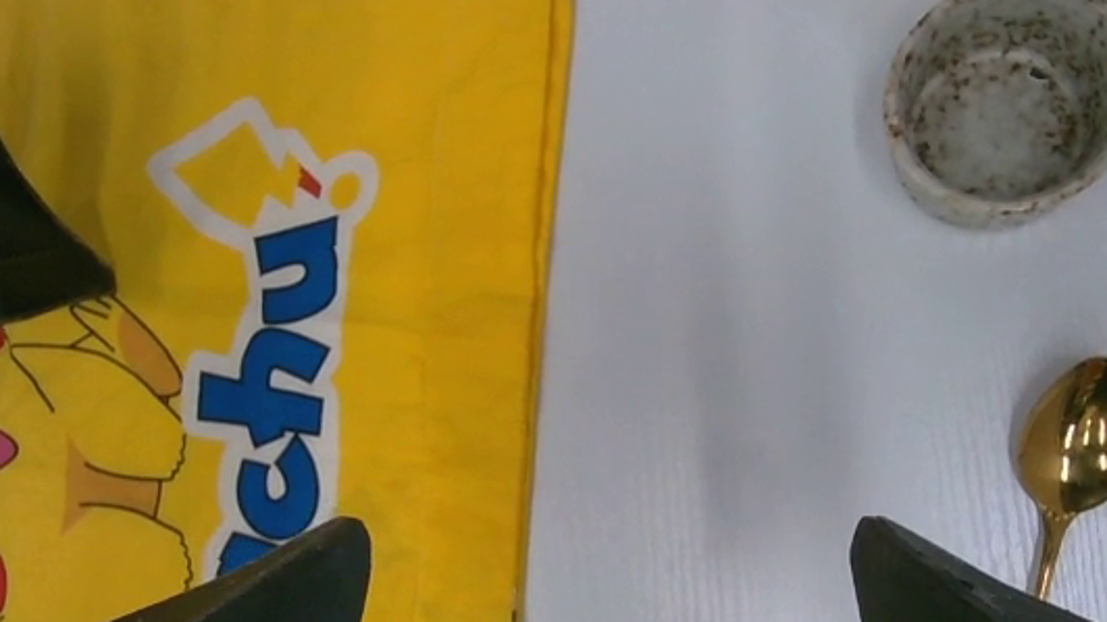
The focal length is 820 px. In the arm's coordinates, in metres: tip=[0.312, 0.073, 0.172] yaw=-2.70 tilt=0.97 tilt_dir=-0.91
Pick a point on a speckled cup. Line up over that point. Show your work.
Speckled cup: pixel (1014, 98)
Going straight down, the gripper lands at: (739, 502)
Error right in the picture ≈ 0.094 m
Error up in the picture ≈ 0.136 m
Picture right, in the arm's axes = (cos(yaw), sin(yaw)) = (cos(-2.70), sin(-2.70)) = (-0.904, -0.427)
Picture up, in the arm's axes = (-sin(yaw), cos(yaw)) = (0.427, -0.904)
Move = error right × picture right + error up × picture up = 0.094 × (-0.904, -0.427) + 0.136 × (0.427, -0.904) = (-0.027, -0.163) m
Target = tip + move = (0.312, 0.073) + (-0.027, -0.163) = (0.285, -0.090) m
Distance to move = √((-0.027)² + (-0.163)²) = 0.165 m
Lined up before the move (within 0.02 m)? 0.165 ≥ 0.02, so no
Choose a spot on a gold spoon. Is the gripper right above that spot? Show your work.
Gold spoon: pixel (1076, 444)
Going straight down, the gripper lands at: (739, 502)
Error right in the picture ≈ 0.107 m
Error up in the picture ≈ 0.020 m
Picture right, in the arm's axes = (cos(yaw), sin(yaw)) = (cos(-2.70), sin(-2.70)) = (-0.904, -0.427)
Picture up, in the arm's axes = (-sin(yaw), cos(yaw)) = (0.427, -0.904)
Move = error right × picture right + error up × picture up = 0.107 × (-0.904, -0.427) + 0.020 × (0.427, -0.904) = (-0.088, -0.064) m
Target = tip + move = (0.312, 0.073) + (-0.088, -0.064) = (0.224, 0.009) m
Distance to move = √((-0.088)² + (-0.064)²) = 0.109 m
Lined up (within 0.02 m)? 0.109 ≥ 0.02, so no
